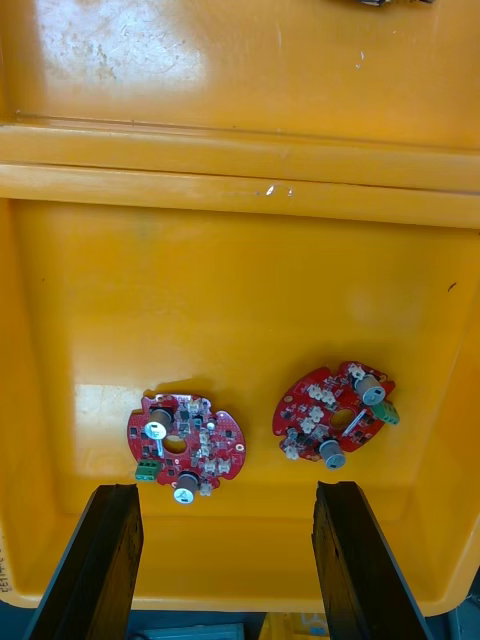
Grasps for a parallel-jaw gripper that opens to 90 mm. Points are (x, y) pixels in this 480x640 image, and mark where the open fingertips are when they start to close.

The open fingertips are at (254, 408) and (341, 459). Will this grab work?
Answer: Yes

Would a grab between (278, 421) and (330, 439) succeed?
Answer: No

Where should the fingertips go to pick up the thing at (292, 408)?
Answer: [[270, 390], [361, 445]]

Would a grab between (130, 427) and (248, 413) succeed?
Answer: Yes

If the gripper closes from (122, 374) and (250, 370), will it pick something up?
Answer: No

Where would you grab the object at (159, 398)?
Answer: [[134, 447], [251, 443]]

